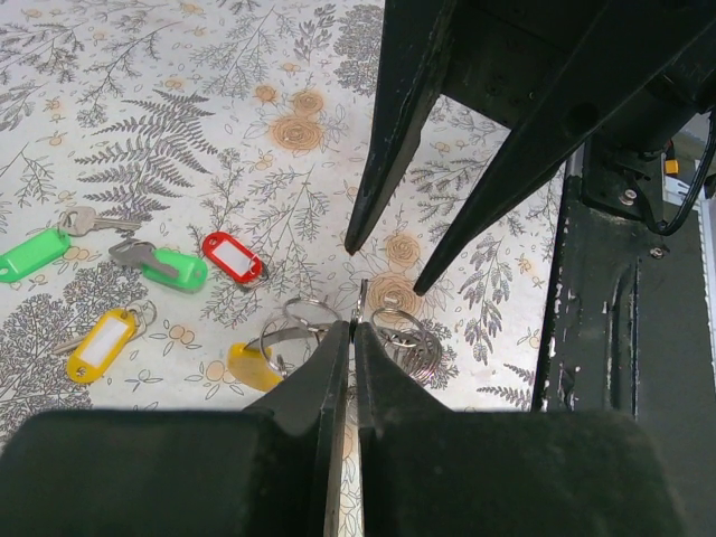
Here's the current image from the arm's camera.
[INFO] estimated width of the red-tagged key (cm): 2.2
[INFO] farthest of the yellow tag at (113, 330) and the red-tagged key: red-tagged key
